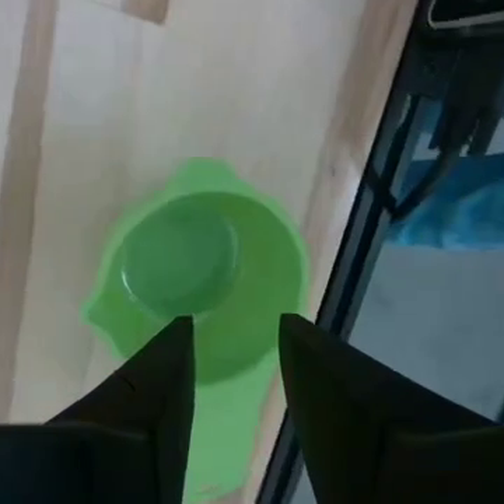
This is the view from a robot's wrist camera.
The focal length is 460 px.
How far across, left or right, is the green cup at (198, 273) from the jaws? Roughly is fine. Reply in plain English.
It comes to 1 centimetre to the left.

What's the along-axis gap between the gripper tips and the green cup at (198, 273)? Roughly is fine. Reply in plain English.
8 centimetres ahead.

